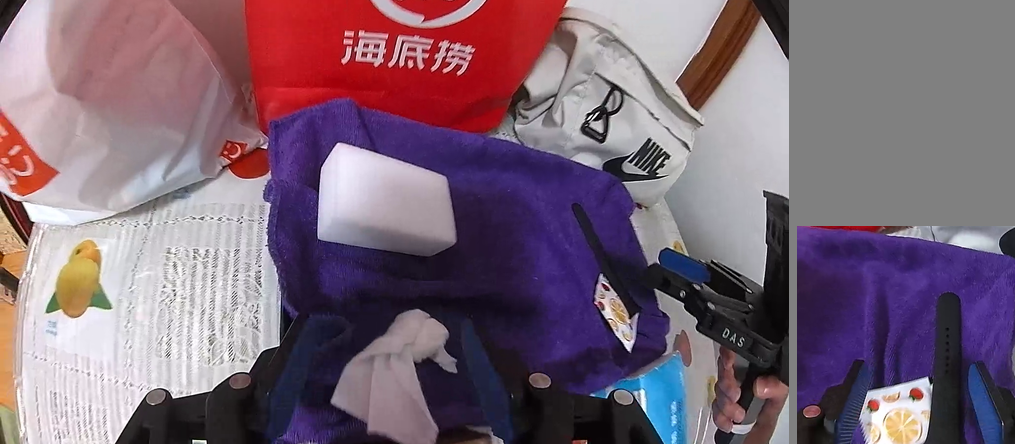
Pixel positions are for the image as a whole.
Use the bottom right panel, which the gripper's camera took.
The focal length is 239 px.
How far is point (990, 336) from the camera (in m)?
0.169
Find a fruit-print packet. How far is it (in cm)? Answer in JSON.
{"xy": [898, 428], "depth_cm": 14.8}
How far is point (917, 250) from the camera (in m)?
0.220
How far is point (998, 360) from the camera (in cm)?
15.2
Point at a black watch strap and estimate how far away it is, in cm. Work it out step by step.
Position in the image: (947, 363)
Edges: (932, 368), (962, 371)
Size in the image = √((962 − 932)² + (371 − 368)²) = 30 px
Physical size ≈ 2.3 cm
Distance from the camera = focal length × physical size / size in the image = 239 × 2.3 / 30 = 18.3 cm
